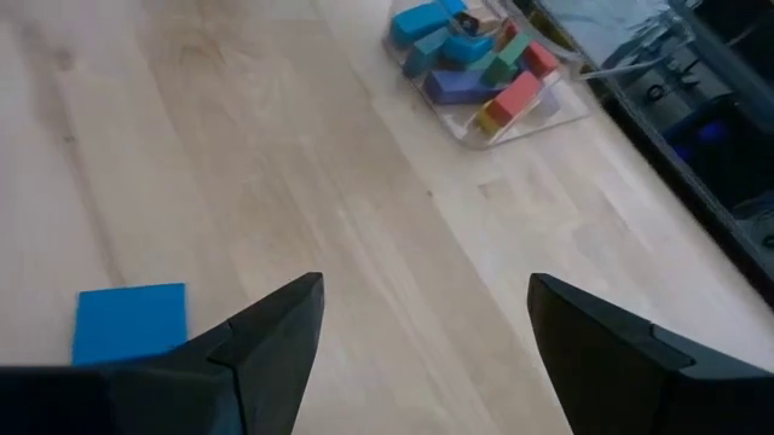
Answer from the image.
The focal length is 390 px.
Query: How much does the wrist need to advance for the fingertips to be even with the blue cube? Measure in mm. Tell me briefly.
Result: Estimated 35 mm.
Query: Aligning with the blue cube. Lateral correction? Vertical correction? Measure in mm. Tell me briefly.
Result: Translate 116 mm left and 37 mm down.
